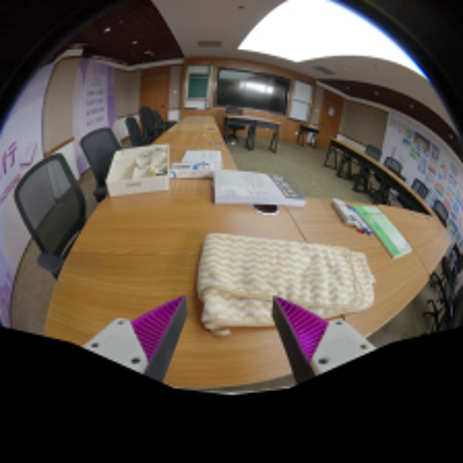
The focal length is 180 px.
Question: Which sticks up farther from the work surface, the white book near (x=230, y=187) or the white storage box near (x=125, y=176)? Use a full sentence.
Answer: Of the white book near (x=230, y=187) and the white storage box near (x=125, y=176), the white storage box is taller.

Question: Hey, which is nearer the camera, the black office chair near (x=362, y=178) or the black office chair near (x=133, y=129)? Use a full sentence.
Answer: In the comparison between the black office chair near (x=362, y=178) and the black office chair near (x=133, y=129), the closer to the camera is the black office chair near (x=133, y=129).

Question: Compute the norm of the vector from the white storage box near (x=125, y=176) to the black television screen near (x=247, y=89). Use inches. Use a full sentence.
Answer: A straight line from the white storage box near (x=125, y=176) to the black television screen near (x=247, y=89) would be 220.1 inches long.

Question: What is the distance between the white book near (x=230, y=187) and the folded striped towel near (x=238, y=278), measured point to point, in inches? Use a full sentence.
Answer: The actual distance between the white book near (x=230, y=187) and the folded striped towel near (x=238, y=278) is close to 12.9 inches.

